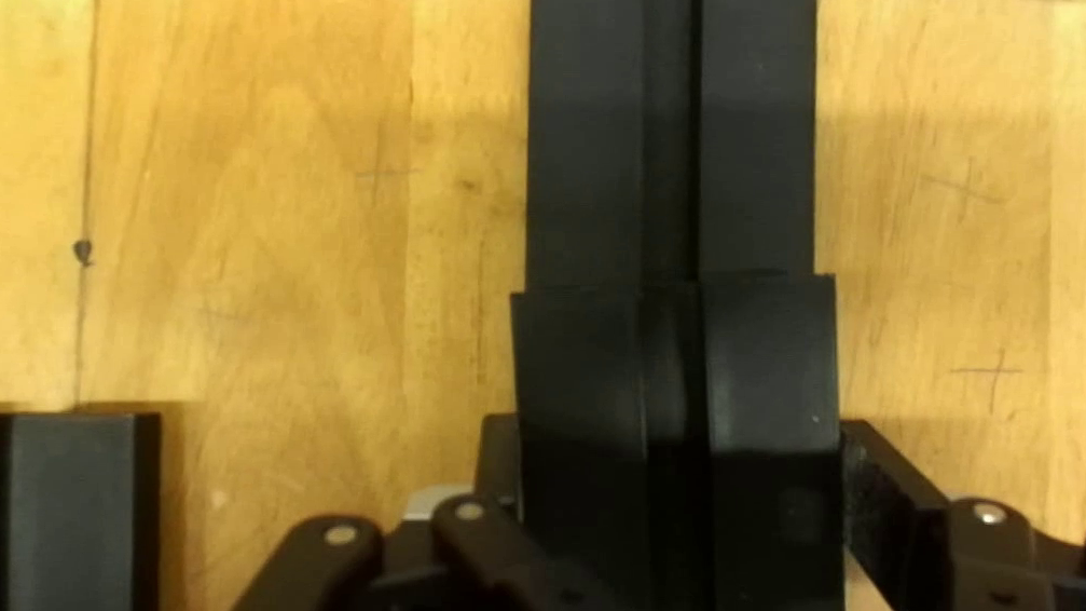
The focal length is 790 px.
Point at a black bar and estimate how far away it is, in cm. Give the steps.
Pixel: (756, 206)
Endpoints: (700, 117), (815, 118)
Apparent size = √((815 - 700)² + (118 - 117)²) = 115 px
Physical size ≈ 2.4 cm
Depth = focal length × physical size / apparent size = 790 × 2.4 / 115 = 16.5 cm
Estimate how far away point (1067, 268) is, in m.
0.189
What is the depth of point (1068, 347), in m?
0.188
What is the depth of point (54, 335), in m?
0.185
